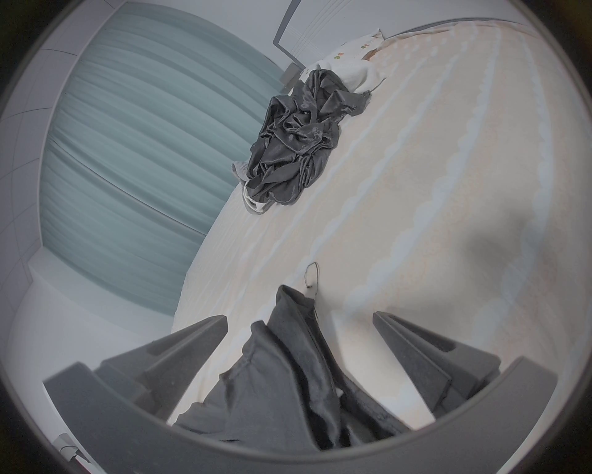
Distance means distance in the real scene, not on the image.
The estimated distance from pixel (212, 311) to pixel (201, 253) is 31.8 inches.
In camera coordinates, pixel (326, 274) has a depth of 6.1 inches.
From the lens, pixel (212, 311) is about 14.0 inches away.
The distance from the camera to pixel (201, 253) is 40.3 inches.
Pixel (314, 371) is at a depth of 3.8 inches.
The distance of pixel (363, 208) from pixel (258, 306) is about 7.4 inches.
